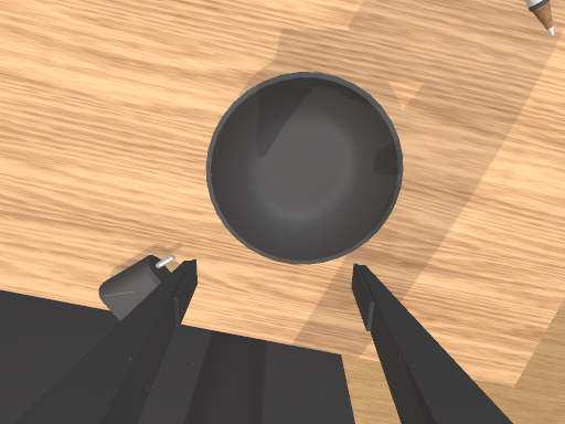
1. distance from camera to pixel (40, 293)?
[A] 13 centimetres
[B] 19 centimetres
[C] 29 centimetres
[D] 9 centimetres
C
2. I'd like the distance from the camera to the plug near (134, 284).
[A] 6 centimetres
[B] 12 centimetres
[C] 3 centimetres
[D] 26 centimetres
D
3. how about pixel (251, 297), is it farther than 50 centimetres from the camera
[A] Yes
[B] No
B
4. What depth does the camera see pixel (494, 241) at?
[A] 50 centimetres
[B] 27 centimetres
B
